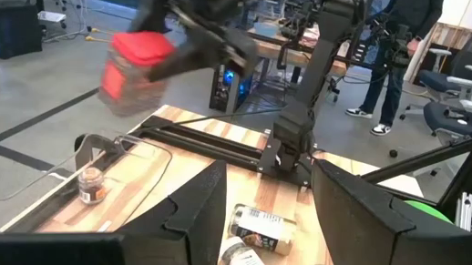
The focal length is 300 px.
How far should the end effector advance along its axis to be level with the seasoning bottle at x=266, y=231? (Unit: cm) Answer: About 31 cm, forward only.
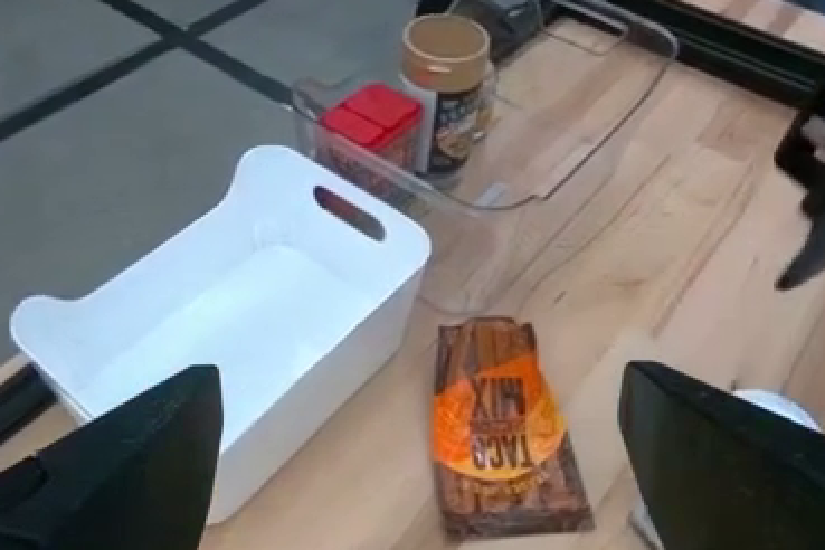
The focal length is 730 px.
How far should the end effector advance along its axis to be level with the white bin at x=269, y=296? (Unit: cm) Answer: About 34 cm, forward only.
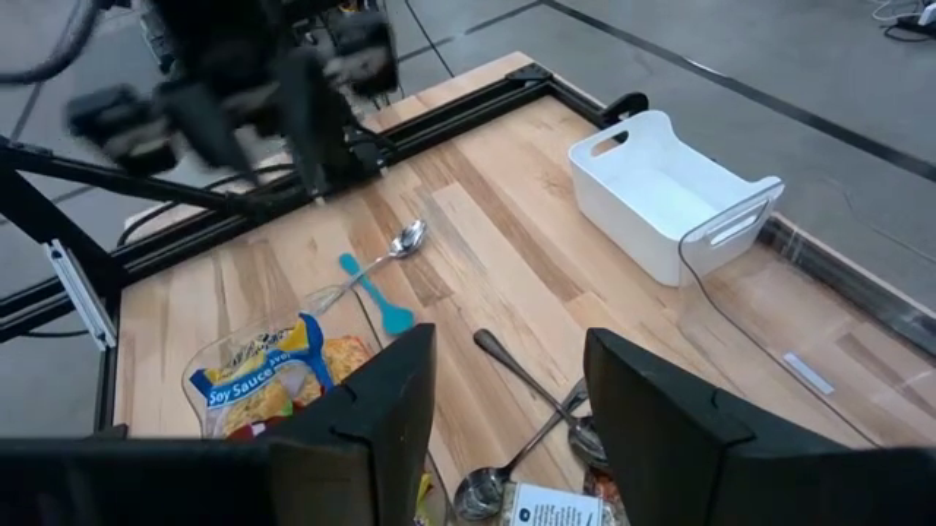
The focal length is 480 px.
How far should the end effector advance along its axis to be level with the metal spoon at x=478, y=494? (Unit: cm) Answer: About 20 cm, forward only.
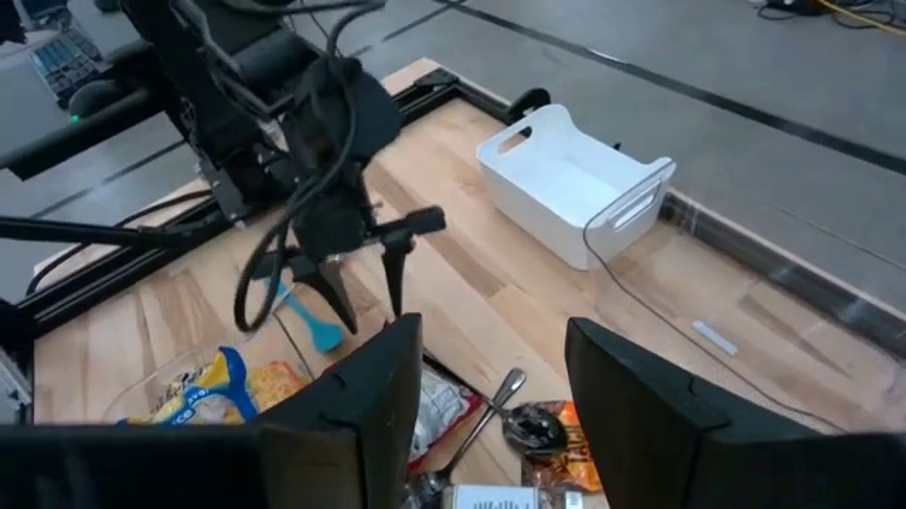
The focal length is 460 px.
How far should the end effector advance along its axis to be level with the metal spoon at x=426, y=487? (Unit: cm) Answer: About 20 cm, forward only.
